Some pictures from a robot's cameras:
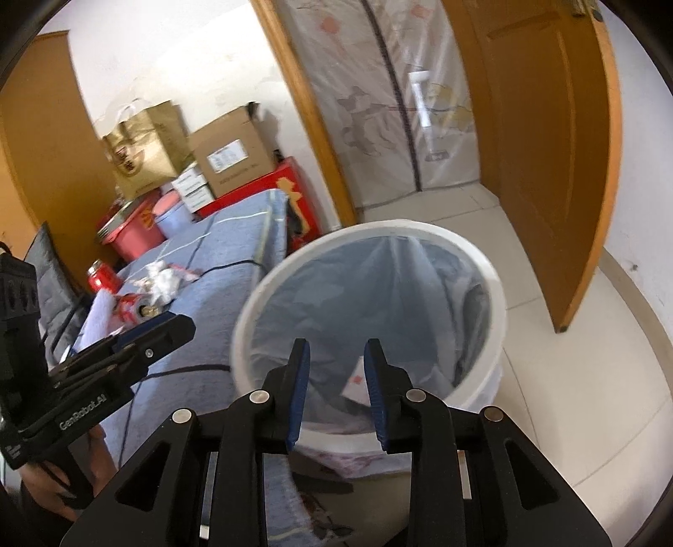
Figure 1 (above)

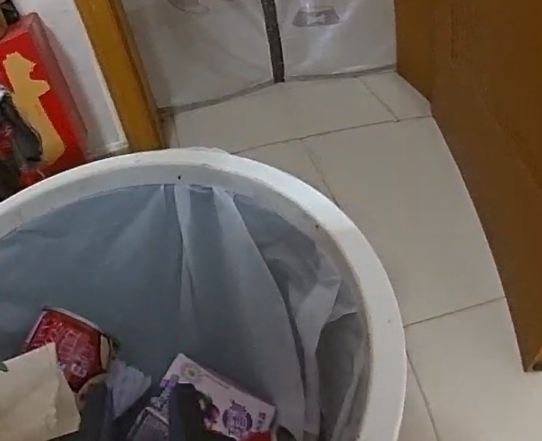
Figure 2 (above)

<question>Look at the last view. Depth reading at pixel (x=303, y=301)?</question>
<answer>I'd estimate 0.22 meters.</answer>
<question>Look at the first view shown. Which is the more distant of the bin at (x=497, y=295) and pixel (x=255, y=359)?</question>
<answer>Pixel (x=255, y=359) is further away.</answer>
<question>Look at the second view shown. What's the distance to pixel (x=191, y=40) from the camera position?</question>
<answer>Somewhere near 1.24 meters.</answer>
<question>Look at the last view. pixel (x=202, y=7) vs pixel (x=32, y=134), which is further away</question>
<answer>Pixel (x=202, y=7), I'd say.</answer>
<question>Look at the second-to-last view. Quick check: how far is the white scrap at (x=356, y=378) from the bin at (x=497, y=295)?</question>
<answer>Roughly 0.17 meters.</answer>
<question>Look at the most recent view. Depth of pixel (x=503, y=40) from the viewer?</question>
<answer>Pixel (x=503, y=40) sits about 0.69 meters away.</answer>
